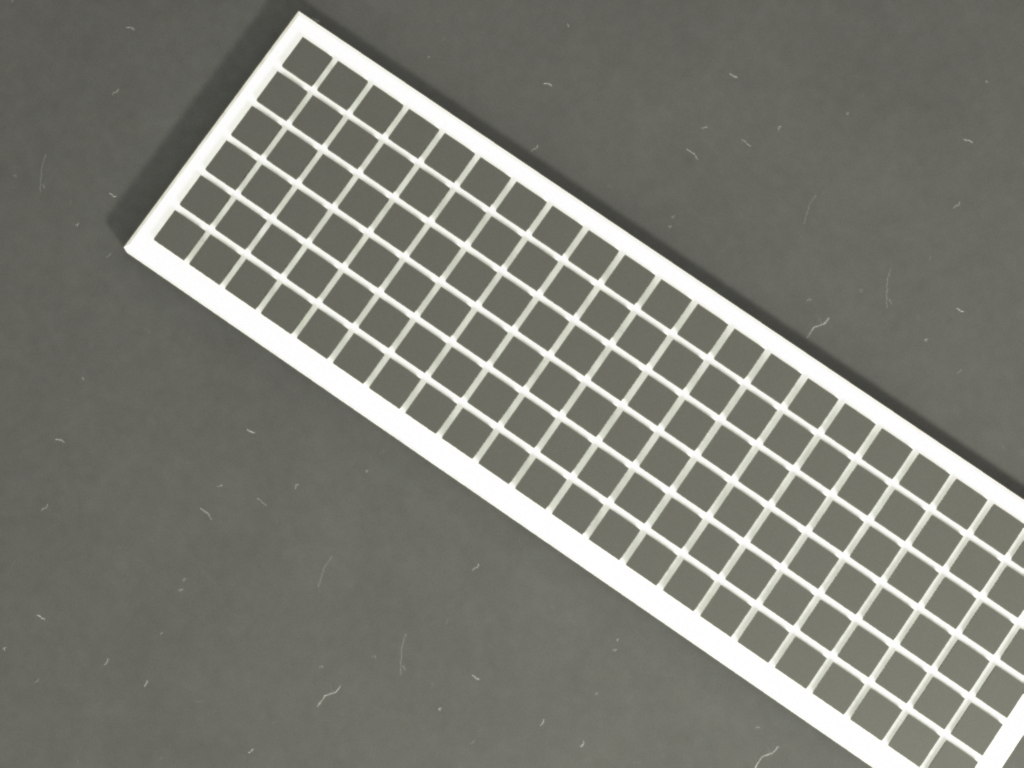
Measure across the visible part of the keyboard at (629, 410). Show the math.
True span ≈ 13.0 cm
Edge pixels: (541, 538), (712, 290)
Span in pixels = √((712 − 541)² + (538 − 290)²) = 301 px
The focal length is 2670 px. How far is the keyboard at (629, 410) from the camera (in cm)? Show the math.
Depth = focal length × true span / span in pixels = 2670 × 13.0 / 301 = 115.3 cm
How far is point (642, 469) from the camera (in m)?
1.138
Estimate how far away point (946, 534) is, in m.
1.132
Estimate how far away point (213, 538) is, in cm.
114.7
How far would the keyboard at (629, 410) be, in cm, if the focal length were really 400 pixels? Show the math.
Depth = focal length × true span / span in pixels = 400 × 13.0 / 301 = 17.3 cm
